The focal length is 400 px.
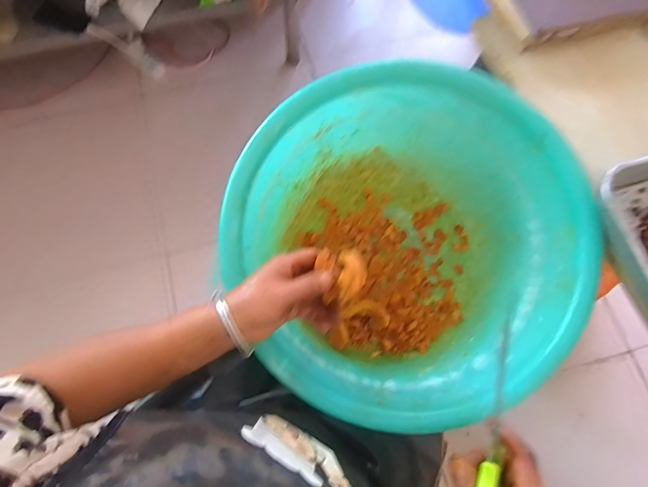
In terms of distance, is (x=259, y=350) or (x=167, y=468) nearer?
(x=167, y=468)

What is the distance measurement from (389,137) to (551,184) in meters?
0.22

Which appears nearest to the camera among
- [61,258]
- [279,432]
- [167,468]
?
[167,468]

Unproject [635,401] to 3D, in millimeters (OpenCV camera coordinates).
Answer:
(807, 415, 1089)

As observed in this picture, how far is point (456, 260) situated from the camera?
626 millimetres

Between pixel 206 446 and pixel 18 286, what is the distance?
1311 millimetres

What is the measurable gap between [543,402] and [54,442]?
1.28 metres

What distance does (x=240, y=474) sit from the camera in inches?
11.11

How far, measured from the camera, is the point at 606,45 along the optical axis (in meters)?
0.55

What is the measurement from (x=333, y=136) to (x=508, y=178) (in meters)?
0.24

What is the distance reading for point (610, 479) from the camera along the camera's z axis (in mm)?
1055

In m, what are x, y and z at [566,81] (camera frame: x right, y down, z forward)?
(0.311, -0.209, 0.543)

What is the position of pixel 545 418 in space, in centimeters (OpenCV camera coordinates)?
(62.3, 50.0, 116.6)

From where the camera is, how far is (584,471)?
3.543 ft

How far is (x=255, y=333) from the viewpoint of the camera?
394mm

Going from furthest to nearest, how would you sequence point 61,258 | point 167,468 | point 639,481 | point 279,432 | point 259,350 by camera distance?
1. point 61,258
2. point 639,481
3. point 259,350
4. point 279,432
5. point 167,468

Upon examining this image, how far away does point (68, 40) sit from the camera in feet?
3.57

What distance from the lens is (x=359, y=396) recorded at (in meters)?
0.47

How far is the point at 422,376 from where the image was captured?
523 millimetres

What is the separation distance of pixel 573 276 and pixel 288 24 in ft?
3.72

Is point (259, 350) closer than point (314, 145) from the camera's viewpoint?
Yes

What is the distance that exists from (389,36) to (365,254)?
1.22m

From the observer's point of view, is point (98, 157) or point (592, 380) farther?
point (98, 157)
